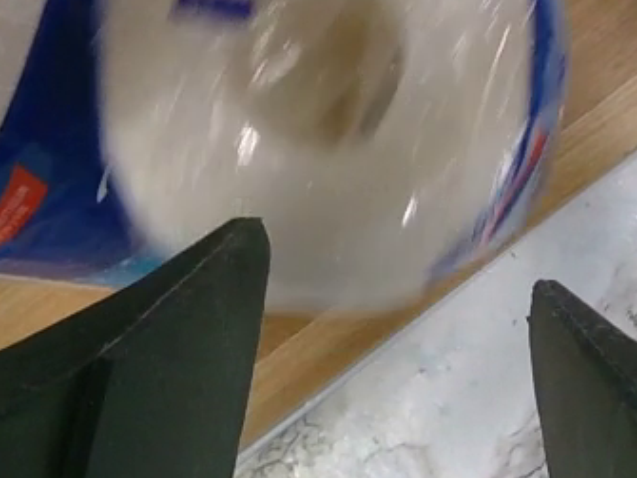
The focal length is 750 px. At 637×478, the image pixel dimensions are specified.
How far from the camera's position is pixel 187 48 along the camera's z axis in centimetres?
16.7

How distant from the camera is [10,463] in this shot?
0.069 meters

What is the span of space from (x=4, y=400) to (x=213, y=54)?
4.11 inches

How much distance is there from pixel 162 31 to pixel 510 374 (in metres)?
0.164

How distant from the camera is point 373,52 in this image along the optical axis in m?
0.155

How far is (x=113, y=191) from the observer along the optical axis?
0.724ft

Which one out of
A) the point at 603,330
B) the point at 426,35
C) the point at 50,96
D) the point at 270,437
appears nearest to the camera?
the point at 603,330

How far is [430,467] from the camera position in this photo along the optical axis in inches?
10.26

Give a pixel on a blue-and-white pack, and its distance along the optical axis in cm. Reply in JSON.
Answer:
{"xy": [320, 44], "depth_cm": 15.9}

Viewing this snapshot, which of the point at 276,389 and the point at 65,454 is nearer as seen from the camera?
the point at 65,454

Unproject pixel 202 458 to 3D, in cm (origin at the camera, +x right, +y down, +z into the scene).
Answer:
(-1.9, 3.6, 12.7)

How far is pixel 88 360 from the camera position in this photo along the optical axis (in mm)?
93

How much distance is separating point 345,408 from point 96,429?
0.634 feet

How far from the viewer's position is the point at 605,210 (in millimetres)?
255

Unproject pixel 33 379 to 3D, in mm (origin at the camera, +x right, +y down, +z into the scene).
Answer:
(-30, 15, 85)

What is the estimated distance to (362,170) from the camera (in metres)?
0.152

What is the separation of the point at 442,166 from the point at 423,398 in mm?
137

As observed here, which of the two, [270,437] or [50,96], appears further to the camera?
[270,437]
